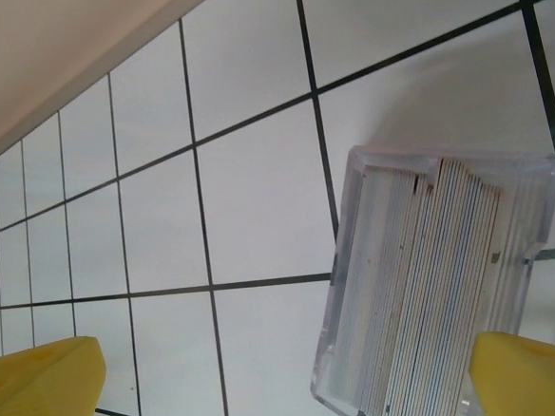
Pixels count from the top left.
Which is the more faraway one, the surface at <260, 229> or the surface at <541, 19>?
Answer:
the surface at <260, 229>
does the surface at <204, 291> sit closer to the lens than the surface at <550, 281> does
Answer yes or no.
Answer:
no
If you measured straight from the surface at <204, 291> to the surface at <550, 281> with a ruler, what would you get?
Answer:
19.3 cm
depth from camera for the surface at <361, 38>
Answer:
19.1 cm
